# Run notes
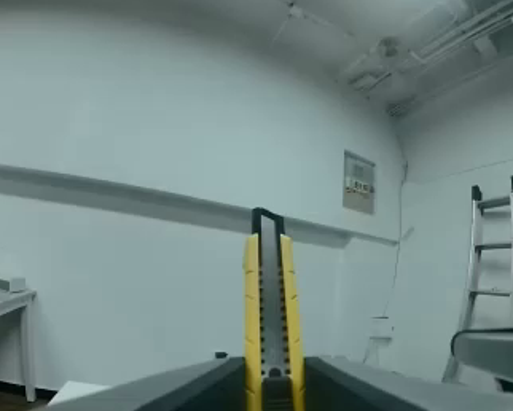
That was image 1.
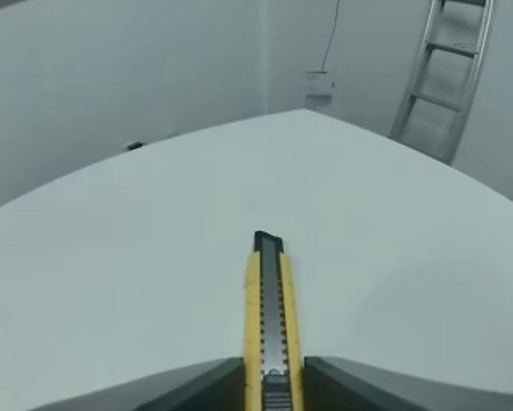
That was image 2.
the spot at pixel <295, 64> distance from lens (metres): 1.8
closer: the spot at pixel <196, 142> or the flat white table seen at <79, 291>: flat white table seen at <79, 291>
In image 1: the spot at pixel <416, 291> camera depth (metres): 1.9
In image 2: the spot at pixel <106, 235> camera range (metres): 0.2
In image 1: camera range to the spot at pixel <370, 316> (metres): 2.0
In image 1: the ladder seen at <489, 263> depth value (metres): 1.4
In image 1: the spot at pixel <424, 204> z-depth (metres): 2.1
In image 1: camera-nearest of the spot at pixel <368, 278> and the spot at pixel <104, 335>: spot at pixel <104, 335>
